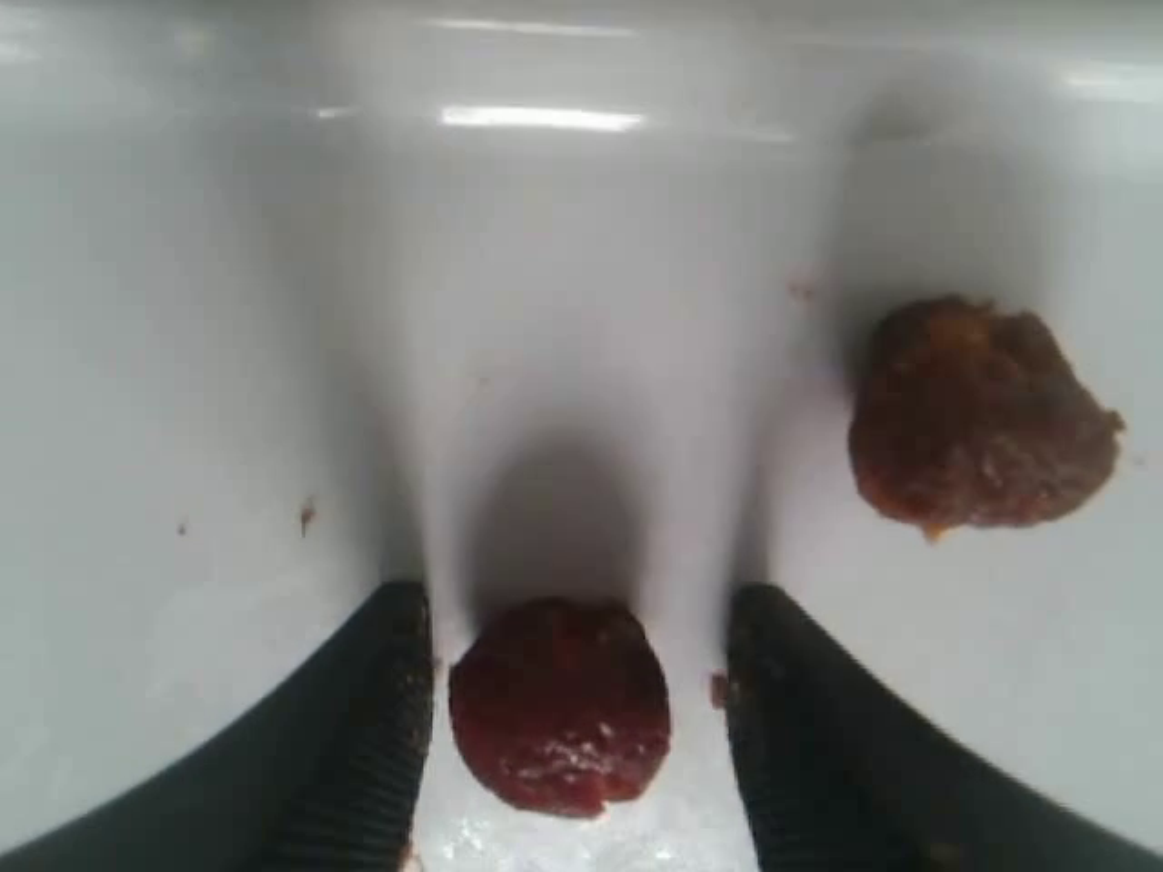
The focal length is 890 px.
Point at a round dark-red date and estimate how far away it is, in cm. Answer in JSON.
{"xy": [558, 705], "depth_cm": 10.2}
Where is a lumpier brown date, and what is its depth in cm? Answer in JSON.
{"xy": [982, 415], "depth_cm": 9.6}
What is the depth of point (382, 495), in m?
0.121
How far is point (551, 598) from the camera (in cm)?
12.0
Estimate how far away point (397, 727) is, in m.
0.099
